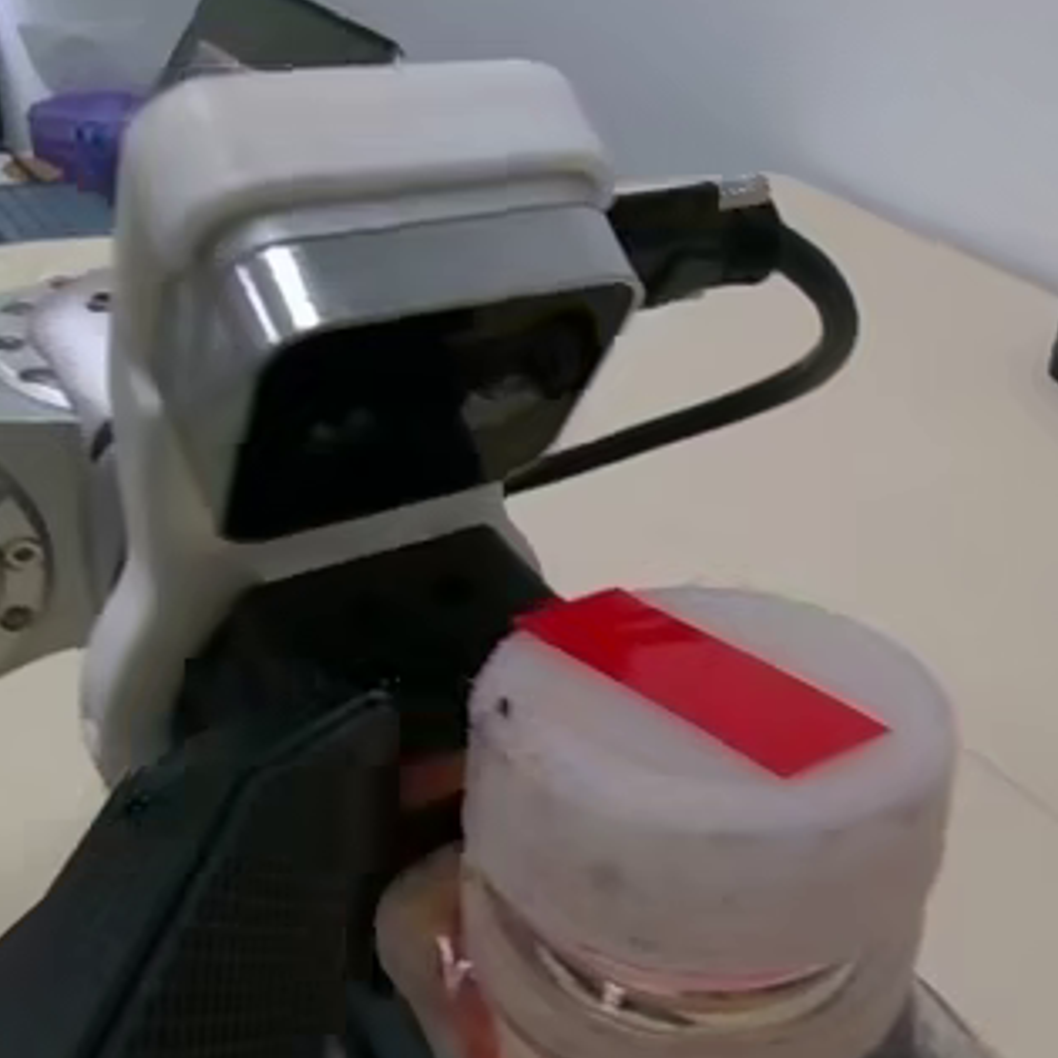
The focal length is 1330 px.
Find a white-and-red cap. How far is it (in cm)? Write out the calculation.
Location: (707, 727)
Edge pixels: (469, 837), (943, 855)
Apparent size = sqrt((943 - 469)^2 + (855 - 837)^2) = 474 px
True size ≈ 3.9 cm
Distance from the camera = focal length * true size / apparent size = 1330 * 3.9 / 474 = 10.9 cm
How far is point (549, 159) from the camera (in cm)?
13.5
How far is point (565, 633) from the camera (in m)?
0.119
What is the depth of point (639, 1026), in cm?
10.5
